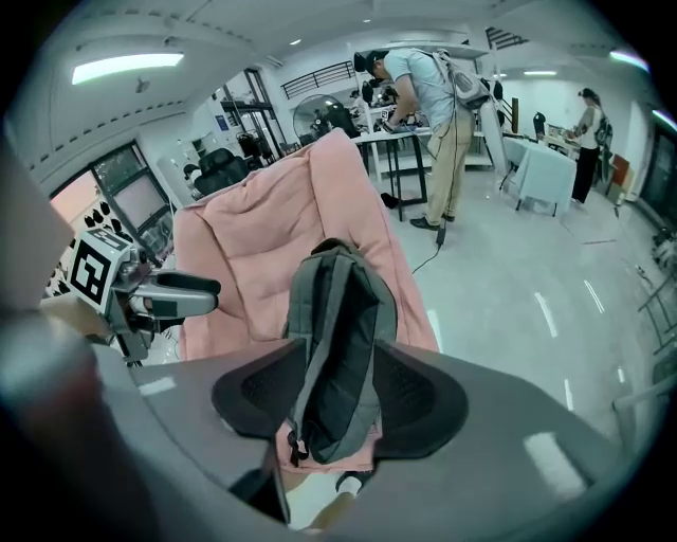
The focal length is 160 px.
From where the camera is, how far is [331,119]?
235.3 centimetres

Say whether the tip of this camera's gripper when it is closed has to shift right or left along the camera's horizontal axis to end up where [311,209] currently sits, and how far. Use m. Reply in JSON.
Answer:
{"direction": "left", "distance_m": 0.066}

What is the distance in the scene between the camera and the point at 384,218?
1.023 ft

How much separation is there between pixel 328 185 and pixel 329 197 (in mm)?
30

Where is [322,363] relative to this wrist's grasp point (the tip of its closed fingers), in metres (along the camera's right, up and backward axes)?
(-0.021, -0.133, -0.166)

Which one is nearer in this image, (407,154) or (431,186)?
(431,186)

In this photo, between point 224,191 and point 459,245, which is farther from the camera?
point 459,245

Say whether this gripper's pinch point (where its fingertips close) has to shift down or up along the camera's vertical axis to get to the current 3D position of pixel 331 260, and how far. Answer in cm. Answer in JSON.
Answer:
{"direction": "up", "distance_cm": 6.1}

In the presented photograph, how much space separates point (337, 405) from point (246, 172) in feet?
5.846

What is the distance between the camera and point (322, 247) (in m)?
0.362

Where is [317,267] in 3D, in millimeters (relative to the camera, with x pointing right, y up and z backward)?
(-43, -5, -350)

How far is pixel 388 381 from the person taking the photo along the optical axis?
0.078m

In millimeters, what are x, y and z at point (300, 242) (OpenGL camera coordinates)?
(-107, 65, -462)

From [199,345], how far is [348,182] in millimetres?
571

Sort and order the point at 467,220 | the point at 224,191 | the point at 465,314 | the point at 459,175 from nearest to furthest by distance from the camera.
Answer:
the point at 224,191 → the point at 465,314 → the point at 459,175 → the point at 467,220

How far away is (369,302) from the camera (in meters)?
0.238

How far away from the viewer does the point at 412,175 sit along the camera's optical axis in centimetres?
205.1

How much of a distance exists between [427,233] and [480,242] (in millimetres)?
426

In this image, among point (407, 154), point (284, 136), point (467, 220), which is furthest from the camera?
point (284, 136)

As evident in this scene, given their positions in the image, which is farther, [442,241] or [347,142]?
[442,241]

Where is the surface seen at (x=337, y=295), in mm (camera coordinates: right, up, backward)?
(1, -53, -270)

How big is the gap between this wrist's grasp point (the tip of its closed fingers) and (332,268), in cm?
21.9

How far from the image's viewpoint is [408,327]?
0.245 metres

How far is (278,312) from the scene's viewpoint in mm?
490

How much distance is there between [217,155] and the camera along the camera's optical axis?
1053 millimetres

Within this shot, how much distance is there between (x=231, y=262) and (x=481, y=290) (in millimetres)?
1266

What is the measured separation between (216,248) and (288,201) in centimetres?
29.3
